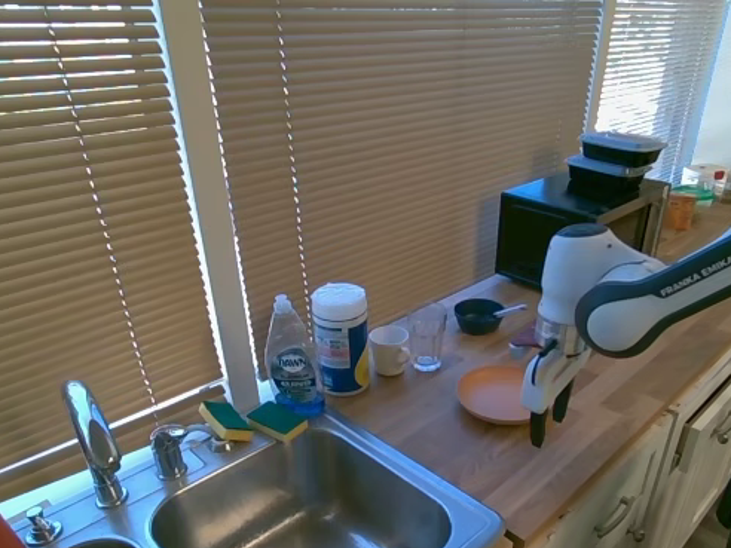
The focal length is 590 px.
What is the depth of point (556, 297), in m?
0.84
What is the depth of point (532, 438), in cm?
95.8
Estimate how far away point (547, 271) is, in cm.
83.9
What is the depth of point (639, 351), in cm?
73.2
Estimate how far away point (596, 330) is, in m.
0.73
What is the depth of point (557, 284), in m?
0.83
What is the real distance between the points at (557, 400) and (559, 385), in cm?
10.8
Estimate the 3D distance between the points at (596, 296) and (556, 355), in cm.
15.4
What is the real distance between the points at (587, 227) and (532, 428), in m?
0.32
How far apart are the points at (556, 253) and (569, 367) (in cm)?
19.7
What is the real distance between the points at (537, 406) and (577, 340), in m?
0.11
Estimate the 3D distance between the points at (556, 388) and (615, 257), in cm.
21.2
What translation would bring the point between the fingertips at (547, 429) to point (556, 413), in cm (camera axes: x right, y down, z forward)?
2.2, -2.5, 2.4
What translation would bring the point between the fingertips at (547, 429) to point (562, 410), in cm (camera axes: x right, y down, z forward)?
2.9, -3.1, 1.5
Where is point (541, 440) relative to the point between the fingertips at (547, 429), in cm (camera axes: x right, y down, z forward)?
-2.2, 1.1, -4.6
